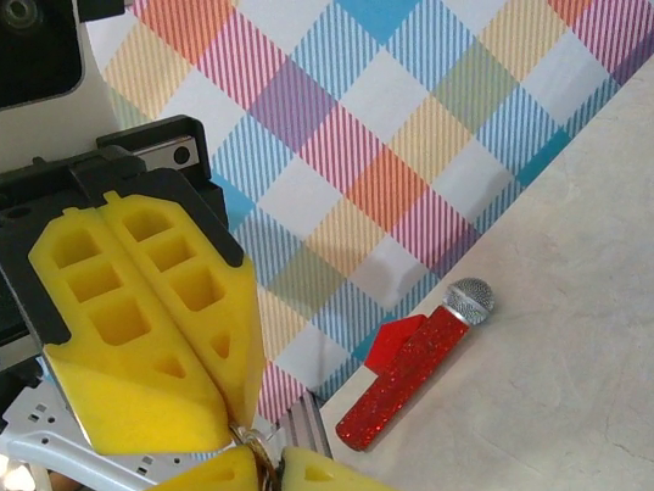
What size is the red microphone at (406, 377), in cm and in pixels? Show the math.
Real size ~ 22.9 cm
Edges: (350, 446), (483, 283)
Size in pixels = sqrt((483 - 350)**2 + (446 - 283)**2) = 210 px
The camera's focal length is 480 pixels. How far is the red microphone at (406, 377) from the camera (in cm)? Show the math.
Depth = focal length * real size / size in pixels = 480 * 22.9 / 210 = 52.3 cm
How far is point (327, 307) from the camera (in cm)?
72.4
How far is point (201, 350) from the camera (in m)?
0.10
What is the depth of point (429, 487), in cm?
43.2
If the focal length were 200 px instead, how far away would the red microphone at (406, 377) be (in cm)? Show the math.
Depth = focal length * real size / size in pixels = 200 * 22.9 / 210 = 21.8 cm
